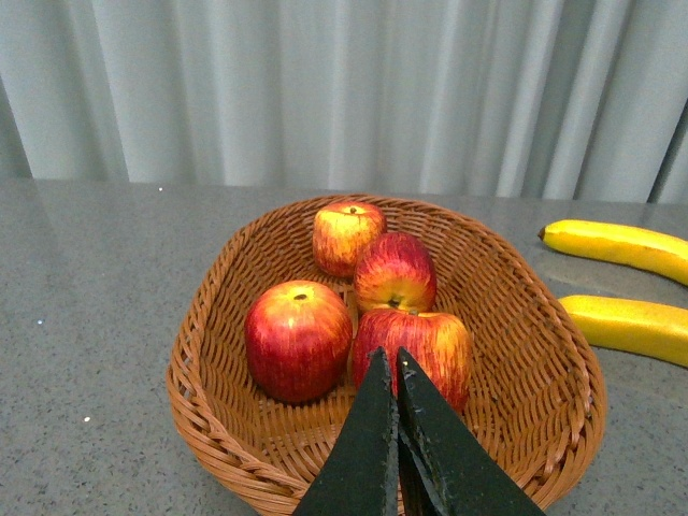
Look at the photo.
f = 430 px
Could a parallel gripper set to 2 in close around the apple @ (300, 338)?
no
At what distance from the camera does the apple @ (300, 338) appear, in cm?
about 24.5 cm
